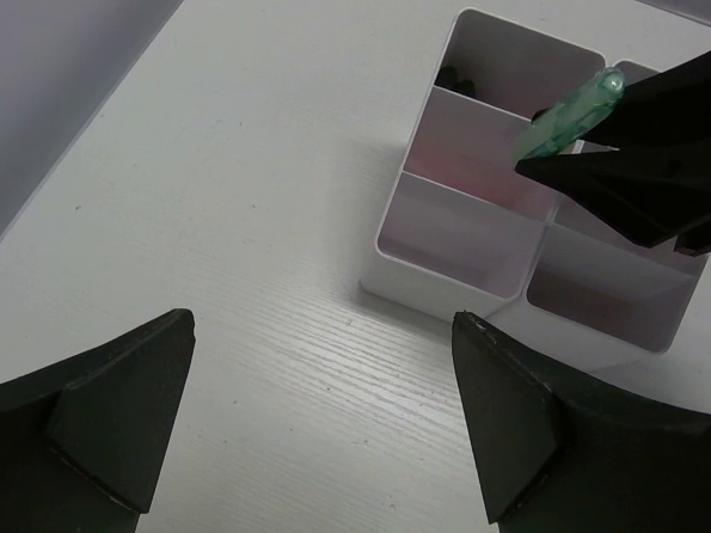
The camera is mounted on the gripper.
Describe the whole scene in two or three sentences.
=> A white organizer with several compartments stands on a pale surface, with something dark inside one compartment. Two black gripper fingers reach in from the bottom edge, spread apart. At the upper right, another black gripper holds a translucent green object over the organizer.
What distance is the point at [572, 114] from the camera at? Measure in centimetres. Digits only.
=> 21.8
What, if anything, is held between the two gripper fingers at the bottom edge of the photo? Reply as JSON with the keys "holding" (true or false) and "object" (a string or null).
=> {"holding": false, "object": null}
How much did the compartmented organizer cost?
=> Can't tell from the photo.
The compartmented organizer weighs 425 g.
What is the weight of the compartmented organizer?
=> The compartmented organizer weighs 425 g.
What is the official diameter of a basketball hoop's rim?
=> 18 inches (about 46 cm)
